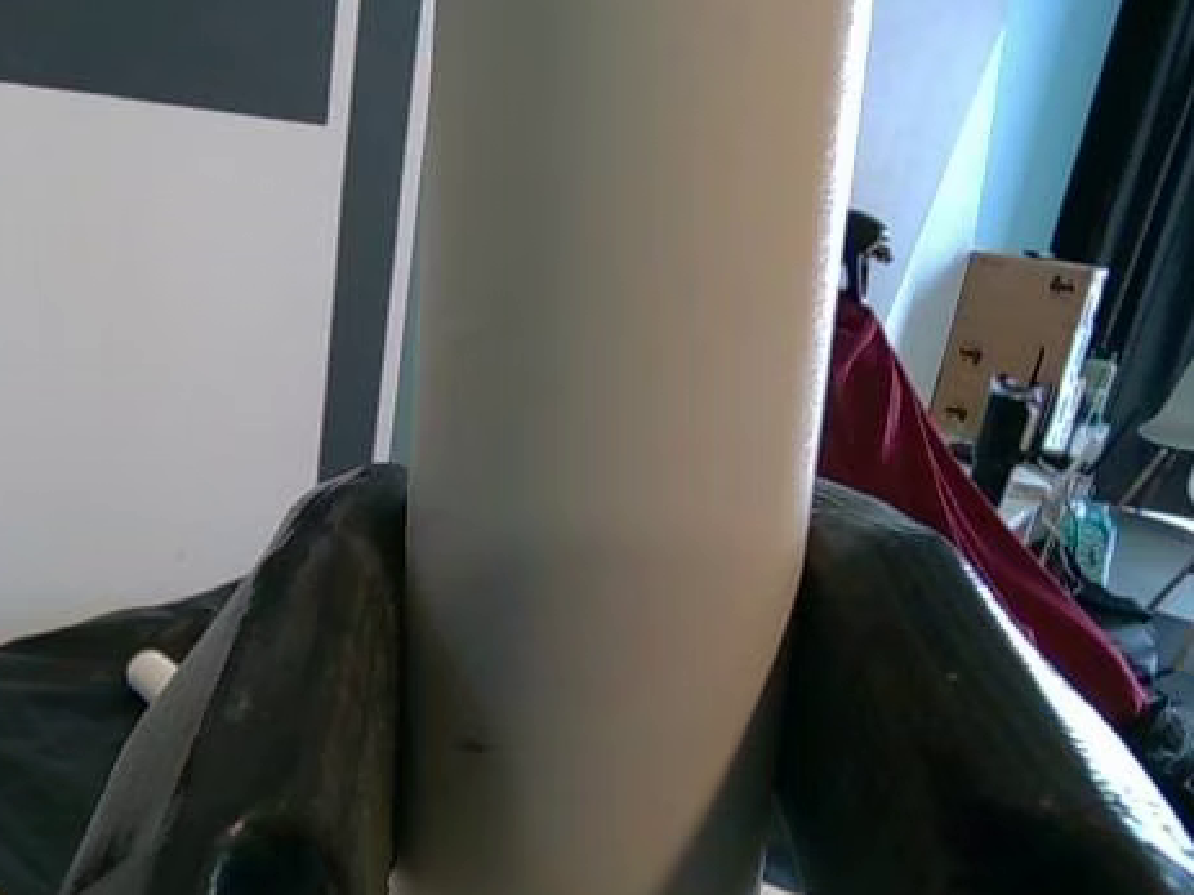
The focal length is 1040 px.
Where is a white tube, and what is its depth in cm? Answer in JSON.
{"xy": [651, 6], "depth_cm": 6.6}
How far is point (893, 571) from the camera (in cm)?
7.2
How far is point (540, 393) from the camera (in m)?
0.070
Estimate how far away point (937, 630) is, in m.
0.067
